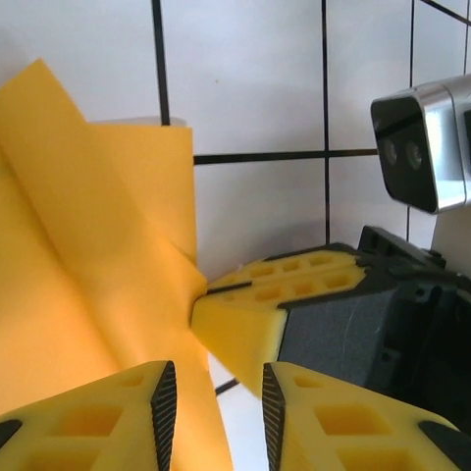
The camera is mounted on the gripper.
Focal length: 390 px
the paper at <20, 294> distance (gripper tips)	6.4 cm
